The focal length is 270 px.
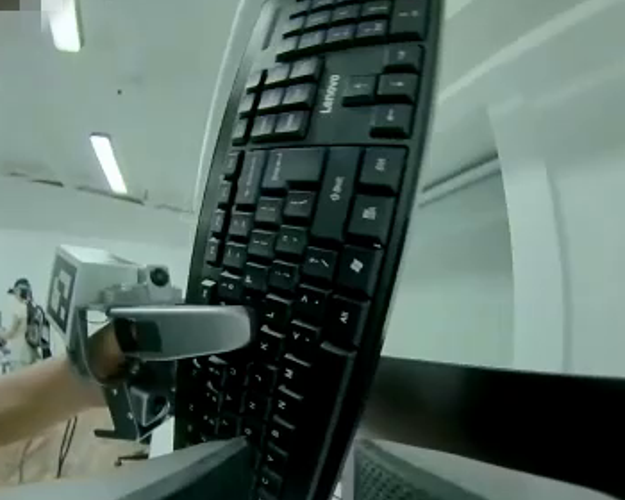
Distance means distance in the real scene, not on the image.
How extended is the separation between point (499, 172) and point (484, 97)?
0.795 feet

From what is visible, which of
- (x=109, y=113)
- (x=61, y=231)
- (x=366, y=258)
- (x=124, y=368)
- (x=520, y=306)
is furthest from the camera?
(x=61, y=231)

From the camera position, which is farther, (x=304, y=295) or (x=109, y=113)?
(x=109, y=113)

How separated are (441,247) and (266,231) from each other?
0.90m

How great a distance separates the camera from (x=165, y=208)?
3.96 metres

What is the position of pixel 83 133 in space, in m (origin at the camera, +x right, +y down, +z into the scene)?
(-2.595, -1.506, 2.518)

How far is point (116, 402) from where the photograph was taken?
0.515 ft

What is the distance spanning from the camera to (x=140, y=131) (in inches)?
103.48

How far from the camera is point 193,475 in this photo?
54 millimetres

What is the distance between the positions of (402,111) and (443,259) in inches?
34.58

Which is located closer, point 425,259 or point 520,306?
point 520,306

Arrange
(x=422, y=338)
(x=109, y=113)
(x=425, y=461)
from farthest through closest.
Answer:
1. (x=109, y=113)
2. (x=422, y=338)
3. (x=425, y=461)

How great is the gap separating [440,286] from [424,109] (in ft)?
2.86

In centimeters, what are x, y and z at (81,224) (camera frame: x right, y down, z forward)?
(-342.3, -55.3, 330.8)

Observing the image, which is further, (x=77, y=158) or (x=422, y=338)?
(x=77, y=158)

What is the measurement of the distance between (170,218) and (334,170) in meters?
4.39

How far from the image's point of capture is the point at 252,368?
0.14 m

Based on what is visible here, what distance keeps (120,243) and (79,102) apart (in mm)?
2029

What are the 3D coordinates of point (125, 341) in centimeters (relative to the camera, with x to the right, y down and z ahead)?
(-12.3, 5.6, 14.6)

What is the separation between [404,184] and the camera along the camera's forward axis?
0.366ft

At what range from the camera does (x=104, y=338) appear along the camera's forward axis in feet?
0.49

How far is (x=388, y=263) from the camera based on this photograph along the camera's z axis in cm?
11.1

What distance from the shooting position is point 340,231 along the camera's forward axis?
12.2 cm
